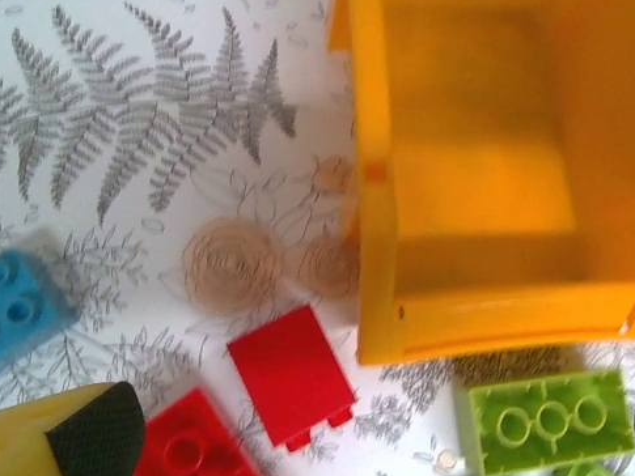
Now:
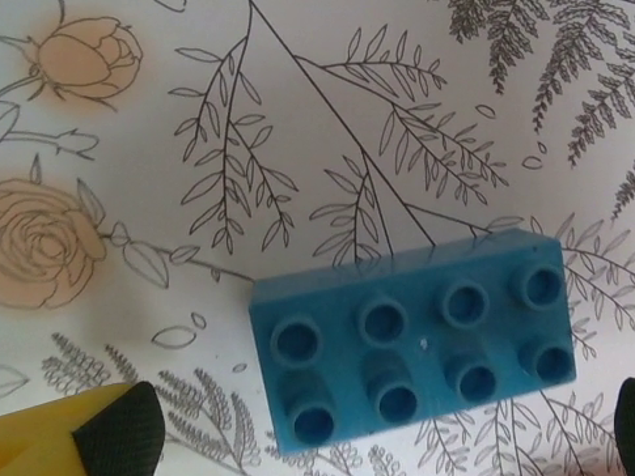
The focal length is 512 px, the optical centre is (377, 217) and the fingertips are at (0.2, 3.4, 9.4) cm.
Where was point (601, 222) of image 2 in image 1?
[93, 229]
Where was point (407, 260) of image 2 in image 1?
out of view
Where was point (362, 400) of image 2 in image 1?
out of view
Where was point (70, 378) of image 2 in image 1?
out of view
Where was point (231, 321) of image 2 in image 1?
out of view
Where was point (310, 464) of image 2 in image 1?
out of view
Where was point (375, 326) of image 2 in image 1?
out of view
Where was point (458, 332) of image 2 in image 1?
out of view
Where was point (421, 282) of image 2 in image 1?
out of view
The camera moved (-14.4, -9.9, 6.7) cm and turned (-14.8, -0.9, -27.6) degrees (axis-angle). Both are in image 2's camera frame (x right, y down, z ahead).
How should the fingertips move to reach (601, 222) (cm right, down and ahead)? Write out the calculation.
Match in image 1: (93, 229)
Lens distortion: small
With the camera's turn undone = (93, 229) rotated by (14.8, 0.9, 27.6) degrees = (146, -41)
Parallax in x = 146 - 601 = -455 px
Pixels from centre = 146 - 377 = -231 px
Depth = (focal length · move right - pixels from centre · move ahead) / parallax = (512 · (-14.4) - (-231) · 6.7) / (-455) = (-7372.8 - (-1547.7)) / (-455) = -5825.1 / (-455) = 12.8 cm
Right of the camera = (x - centre x) · depth / focal length = (601 - 377) · 12.8 / 512 = 5.6 cm
Down from the camera = (y - centre y) · depth / focal length = (222 - 217) · 12.8 / 512 = 0.1 cm
Offset = (right, down, depth) - fingertips = (5.6, 0.1, 12.8) - (0.2, 3.4, 9.4) = (5.4, -3.3, 3.4) cm
Between the fingers? no
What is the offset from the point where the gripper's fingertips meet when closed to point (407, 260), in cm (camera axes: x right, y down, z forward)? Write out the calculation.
Match in image 1: out of view, so can't triangulate
Depth ≈ 10.6 cm
Right of the camera = (x - centre x) · depth / focal length = (407 - 377) · 10.6 / 512 = 0.6 cm
Down from the camera = (y - centre y) · depth / focal length = (260 - 217) · 10.6 / 512 = 0.9 cm
Offset = (right, down, depth) - fingertips = (0.6, 0.9, 10.6) - (0.2, 3.4, 9.4) = (0.4, -2.5, 1.2) cm
Between the fingers? no
